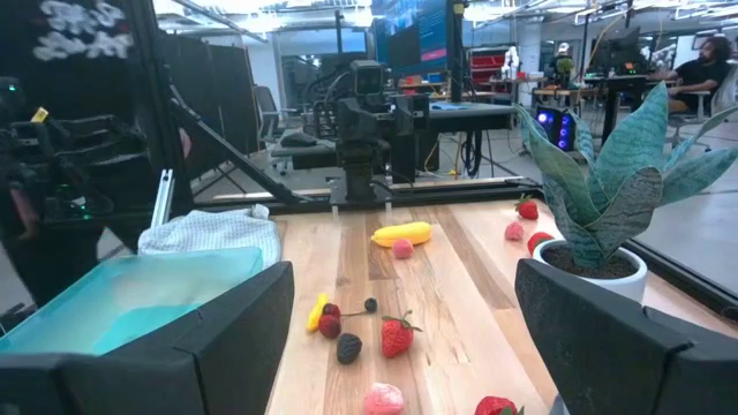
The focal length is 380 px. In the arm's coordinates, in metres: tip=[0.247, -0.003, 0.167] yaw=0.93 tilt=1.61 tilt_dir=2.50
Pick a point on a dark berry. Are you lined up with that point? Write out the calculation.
Dark berry: at (349, 341)
Where the gripper would land if lowered vertically: below the image
Offset right in the image ≈ -0.029 m
Offset up in the image ≈ 0.195 m
Image right, in the arm's axes = (cos(yaw), sin(yaw)) = (cos(0.93), sin(0.93)) = (0.598, 0.802)
Image up, in the arm's axes = (-sin(yaw), cos(yaw)) = (-0.802, 0.598)
Move = offset right × image right + offset up × image up = -0.029 × (0.598, 0.802) + 0.195 × (-0.802, 0.598) = (-0.174, 0.093) m
Goal = tip + move = (0.247, -0.003) + (-0.174, 0.093) = (0.073, 0.090) m
Length of the move = √((-0.174)² + 0.093²) = 0.197 m
Lined up (within 0.02 m)? 0.197 ≥ 0.02, so no
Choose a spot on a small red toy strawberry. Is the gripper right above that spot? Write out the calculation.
Small red toy strawberry: at (398, 329)
Where the gripper would land if lowered vertically: below the image
Offset right in the image ≈ 0.016 m
Offset up in the image ≈ 0.203 m
Image right, in the arm's axes = (cos(yaw), sin(yaw)) = (cos(0.93), sin(0.93)) = (0.598, 0.802)
Image up, in the arm's axes = (-sin(yaw), cos(yaw)) = (-0.802, 0.598)
Move = offset right × image right + offset up × image up = 0.016 × (0.598, 0.802) + 0.203 × (-0.802, 0.598) = (-0.153, 0.134) m
Goal = tip + move = (0.247, -0.003) + (-0.153, 0.134) = (0.094, 0.131) m
Length of the move = √((-0.153)² + 0.134²) = 0.203 m
Lined up (within 0.02 m)? 0.203 ≥ 0.02, so no
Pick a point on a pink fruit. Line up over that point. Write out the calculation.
Pink fruit: at (404, 249)
Where the gripper would land if lowered vertically: below the image
Offset right in the image ≈ 0.038 m
Offset up in the image ≈ 0.397 m
Image right, in the arm's axes = (cos(yaw), sin(yaw)) = (cos(0.93), sin(0.93)) = (0.598, 0.802)
Image up, in the arm's axes = (-sin(yaw), cos(yaw)) = (-0.802, 0.598)
Move = offset right × image right + offset up × image up = 0.038 × (0.598, 0.802) + 0.397 × (-0.802, 0.598) = (-0.296, 0.268) m
Goal = tip + move = (0.247, -0.003) + (-0.296, 0.268) = (-0.049, 0.265) m
Length of the move = √((-0.296)² + 0.268²) = 0.399 m
Lined up already (within 0.02 m)? 0.399 ≥ 0.02, so no
